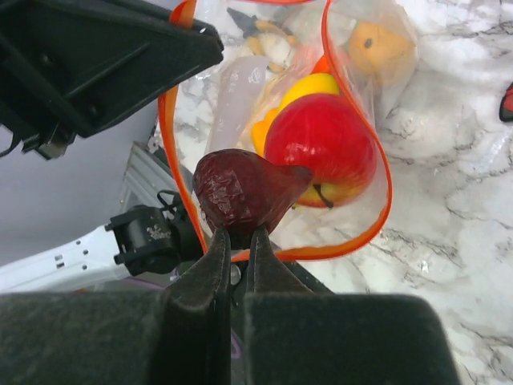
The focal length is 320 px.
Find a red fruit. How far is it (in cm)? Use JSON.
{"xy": [244, 192], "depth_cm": 13.3}
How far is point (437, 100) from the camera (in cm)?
30.2
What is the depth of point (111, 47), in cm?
14.9
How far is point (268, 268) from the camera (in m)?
0.09
